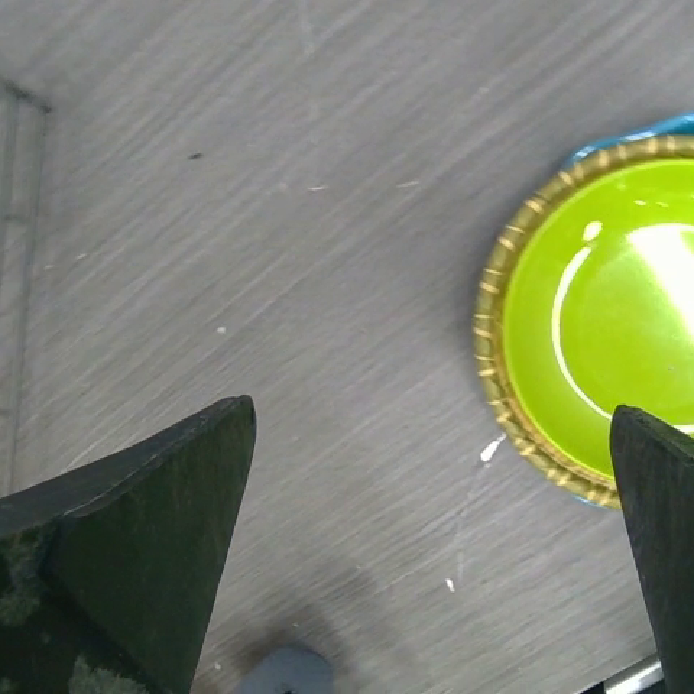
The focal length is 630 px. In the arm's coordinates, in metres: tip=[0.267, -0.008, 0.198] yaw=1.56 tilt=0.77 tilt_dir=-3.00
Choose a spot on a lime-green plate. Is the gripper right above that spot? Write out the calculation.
Lime-green plate: at (668, 300)
Where the gripper would land: (480, 344)
Error right in the image ≈ 0.087 m
Error up in the image ≈ 0.023 m
Image right, in the arm's axes = (cos(yaw), sin(yaw)) = (cos(1.56), sin(1.56)) = (0.011, 1.000)
Image up, in the arm's axes = (-sin(yaw), cos(yaw)) = (-1.000, 0.011)
Move = error right * image right + error up * image up = 0.087 * (0.011, 1.000) + 0.023 * (-1.000, 0.011) = (-0.022, 0.087) m
New position = tip + move = (0.267, -0.008) + (-0.022, 0.087) = (0.245, 0.079) m
Distance to move = sqrt((-0.022)^2 + 0.087^2) = 0.090 m
Lined up (within 0.02 m)? 0.090 >= 0.02, so no
